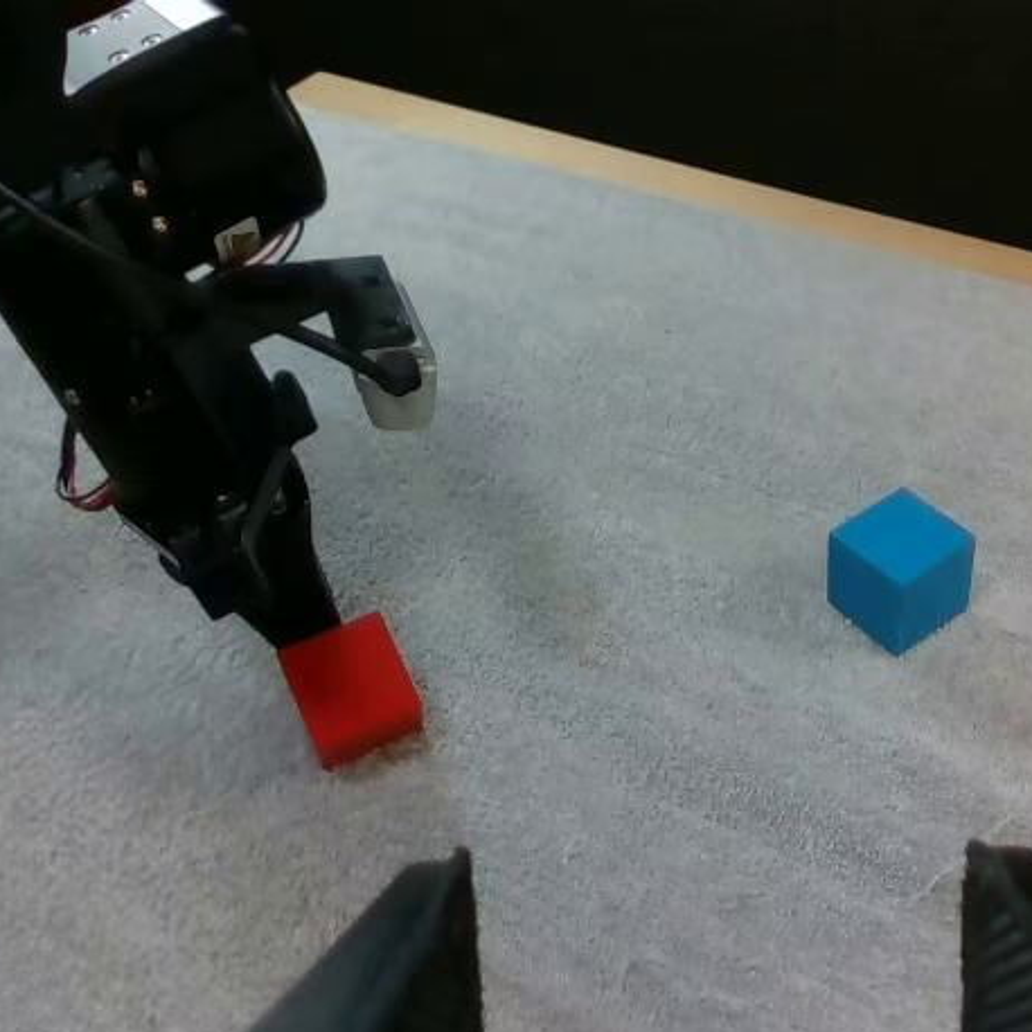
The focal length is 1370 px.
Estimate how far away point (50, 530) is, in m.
0.62
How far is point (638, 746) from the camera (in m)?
0.51
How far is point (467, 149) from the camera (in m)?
0.85
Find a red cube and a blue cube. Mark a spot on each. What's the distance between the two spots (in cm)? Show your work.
Red cube: at (352, 688), depth ~ 50.5 cm
Blue cube: at (900, 571), depth ~ 51.3 cm
Difference in the image plane ~ 20.7 cm
Depth difference = 51.3 - 50.5 = 0.8 cm
Total distance = sqrt(difference in the image plane**2 + depth difference**2) = sqrt(20.7**2 + 0.8**2) = 20.7 cm
